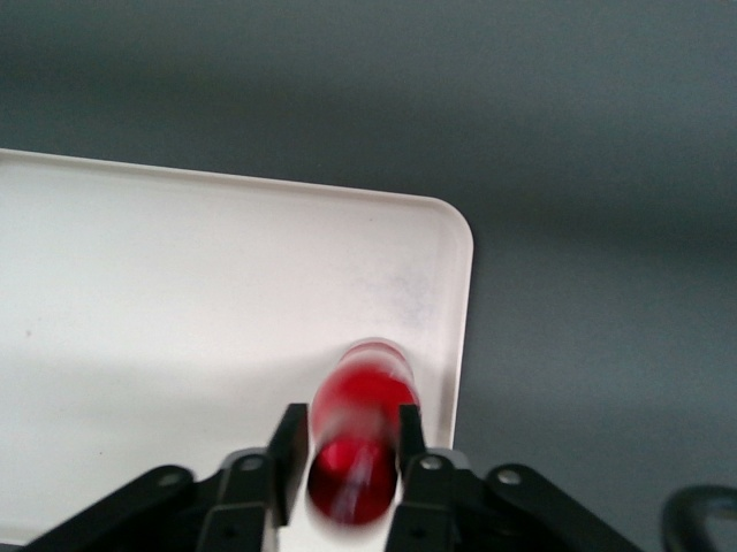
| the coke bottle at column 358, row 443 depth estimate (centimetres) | 13.5 |
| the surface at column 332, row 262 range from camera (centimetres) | 32.0 |
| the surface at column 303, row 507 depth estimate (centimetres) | 30.5 |
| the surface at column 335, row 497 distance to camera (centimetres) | 12.5 |
